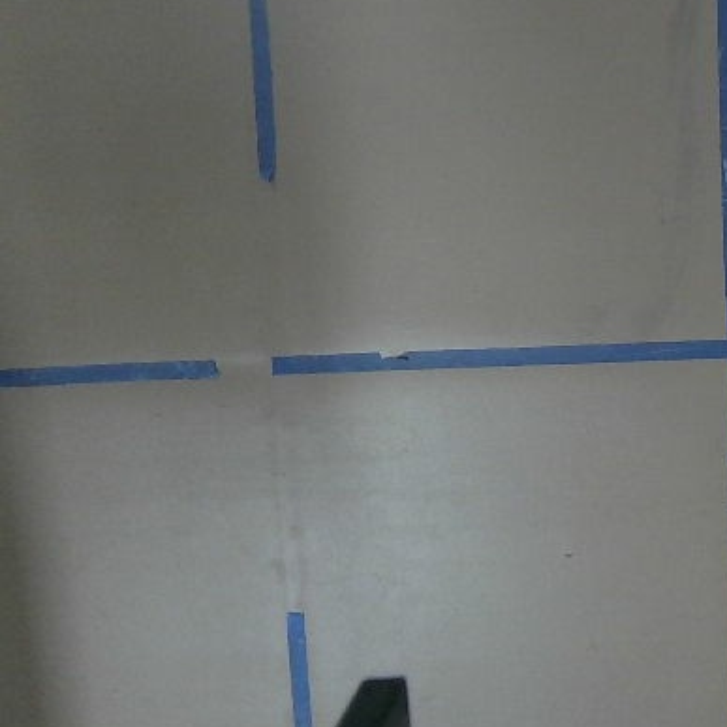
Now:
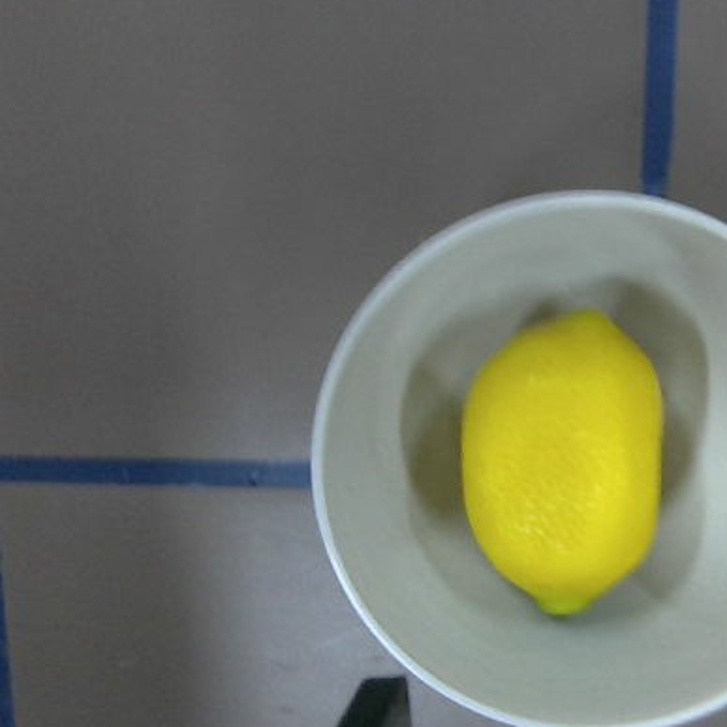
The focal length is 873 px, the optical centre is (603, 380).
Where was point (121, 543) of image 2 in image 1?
out of view
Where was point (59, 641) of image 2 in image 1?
out of view
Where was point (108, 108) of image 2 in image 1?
out of view
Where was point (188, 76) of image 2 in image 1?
out of view
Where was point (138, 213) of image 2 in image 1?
out of view
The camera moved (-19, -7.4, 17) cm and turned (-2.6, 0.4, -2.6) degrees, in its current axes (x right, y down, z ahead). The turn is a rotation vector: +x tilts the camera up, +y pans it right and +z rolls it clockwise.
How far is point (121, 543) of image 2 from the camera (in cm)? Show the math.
Same point in image 1: out of view, so can't triangulate
Estimated depth ≈ 31.0 cm
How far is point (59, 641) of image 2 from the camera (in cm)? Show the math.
Same point in image 1: out of view, so can't triangulate
Estimated depth ≈ 31.5 cm
